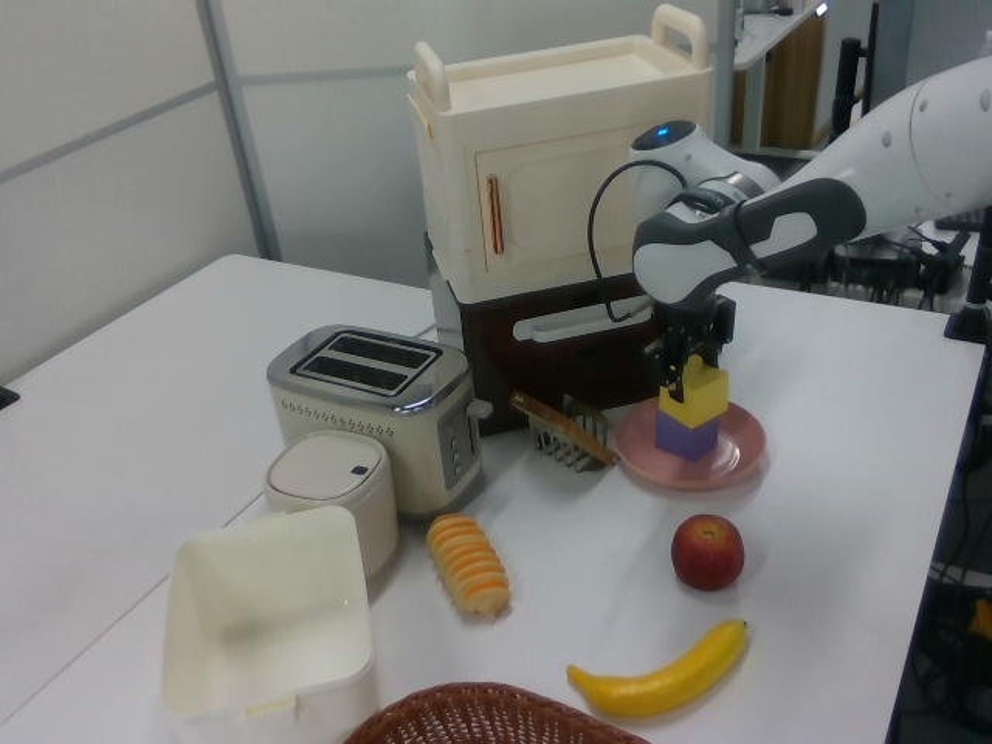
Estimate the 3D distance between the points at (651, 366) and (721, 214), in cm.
31.7
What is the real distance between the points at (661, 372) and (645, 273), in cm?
23.6
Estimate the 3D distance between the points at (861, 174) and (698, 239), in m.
0.162
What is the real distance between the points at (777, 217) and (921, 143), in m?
0.128
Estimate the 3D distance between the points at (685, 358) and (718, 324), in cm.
8.2
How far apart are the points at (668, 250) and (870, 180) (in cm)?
20.2
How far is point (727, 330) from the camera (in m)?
1.175
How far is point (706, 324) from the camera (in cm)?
113.4
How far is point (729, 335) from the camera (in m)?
1.181
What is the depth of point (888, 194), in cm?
74.7
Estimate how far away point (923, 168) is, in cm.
71.6
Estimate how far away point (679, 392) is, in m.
1.183
